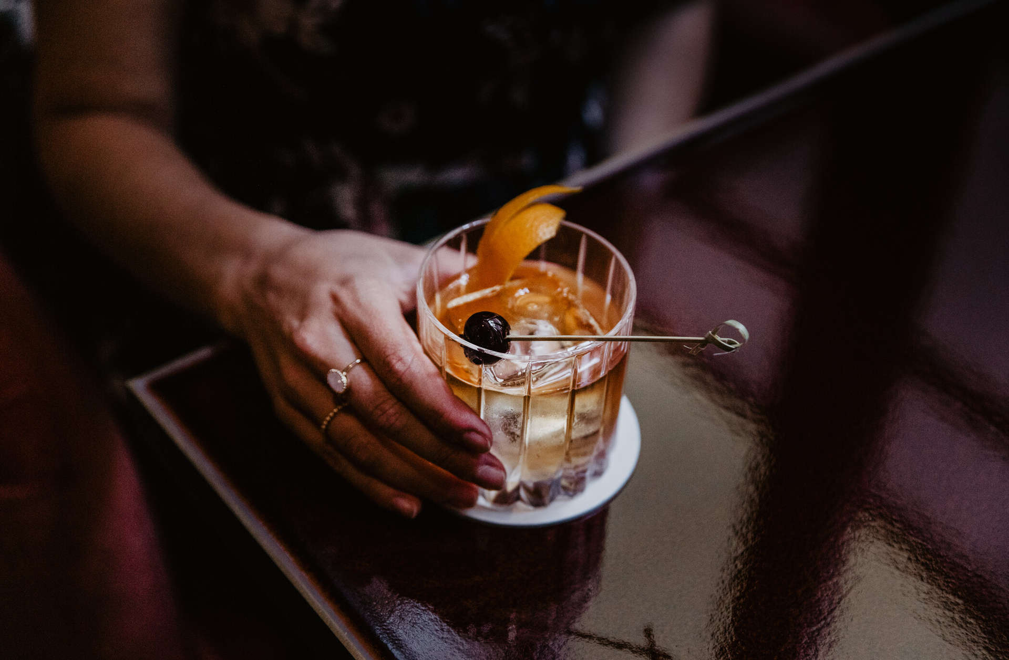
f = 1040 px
[INFO] the citrus peel garnish at (515,235) width: 2.1cm.
[INFO] width (the cocktail glass at (536,375)): 7.5cm.
[INFO] the cocktail pick at (503,337) depth (from camera): 38.6cm.
[INFO] the white coaster at (590,493) depth estimate: 41.8cm.
[INFO] physical length of the cocktail pick at (503,337): 10.6cm.
